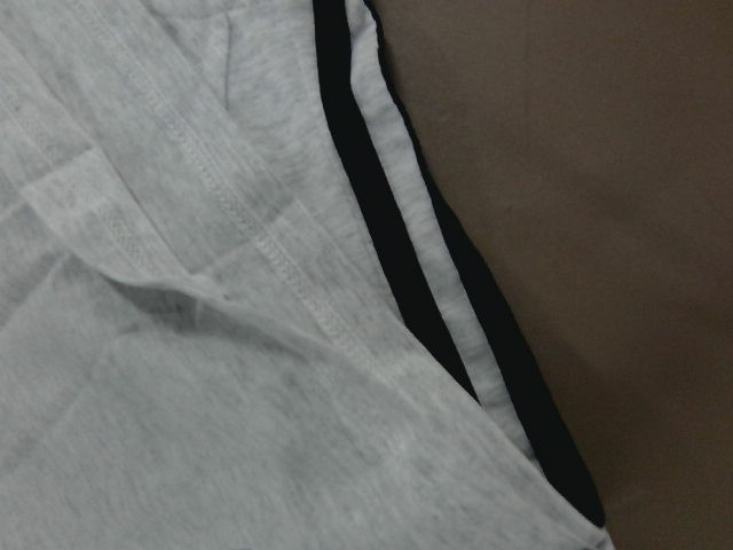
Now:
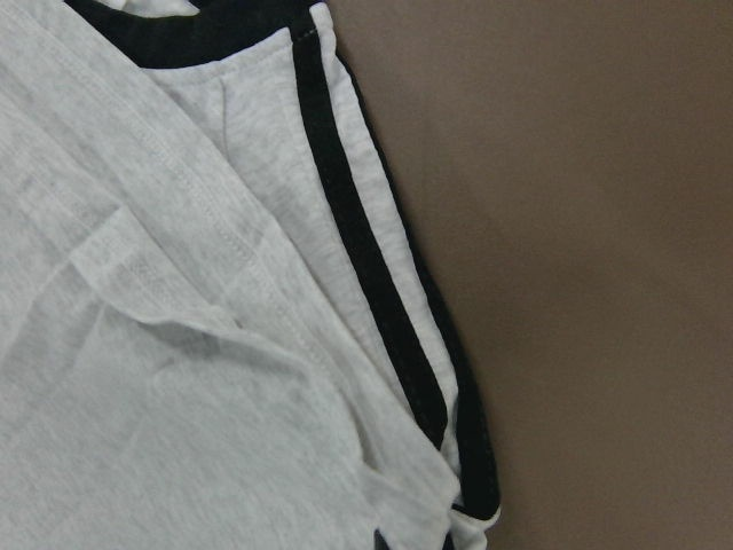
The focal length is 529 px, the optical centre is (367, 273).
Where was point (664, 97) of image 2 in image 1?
out of view
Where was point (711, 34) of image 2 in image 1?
out of view
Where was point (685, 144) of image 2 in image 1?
out of view
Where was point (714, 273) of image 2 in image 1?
out of view
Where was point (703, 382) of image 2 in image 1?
out of view
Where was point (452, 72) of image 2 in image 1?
out of view
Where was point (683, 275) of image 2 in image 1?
out of view
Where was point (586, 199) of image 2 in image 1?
out of view
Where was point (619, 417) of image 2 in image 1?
out of view
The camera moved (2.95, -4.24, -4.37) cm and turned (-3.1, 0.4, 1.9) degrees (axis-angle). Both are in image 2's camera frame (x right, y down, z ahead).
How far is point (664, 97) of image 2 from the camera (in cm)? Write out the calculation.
Match in image 1: out of view, so can't triangulate
Estimated depth: about 18.5 cm
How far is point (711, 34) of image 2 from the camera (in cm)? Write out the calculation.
Match in image 1: out of view, so can't triangulate
Estimated depth: about 18.1 cm
